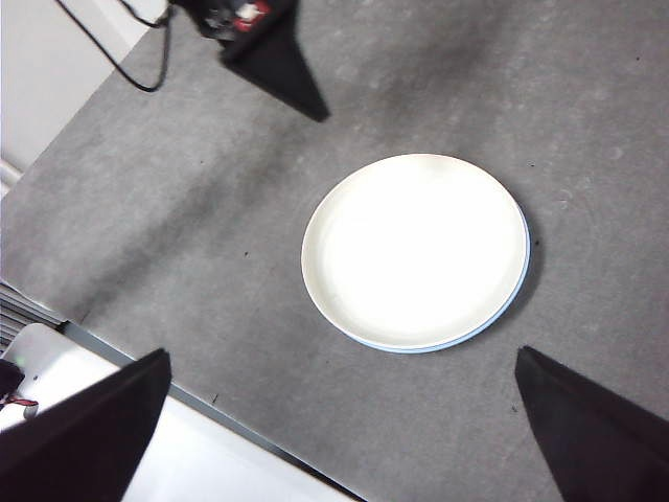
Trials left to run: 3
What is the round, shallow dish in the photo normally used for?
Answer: Serving or holding food
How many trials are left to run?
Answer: There are 3 trials left to run.
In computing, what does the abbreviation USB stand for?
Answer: Universal Serial Bus
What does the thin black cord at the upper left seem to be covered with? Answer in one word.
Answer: Plastic
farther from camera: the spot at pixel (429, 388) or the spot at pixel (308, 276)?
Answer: The spot at pixel (308, 276).
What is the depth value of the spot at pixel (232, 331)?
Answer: Approx. 480 millimetres.
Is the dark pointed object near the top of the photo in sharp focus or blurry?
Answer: It is blurry.
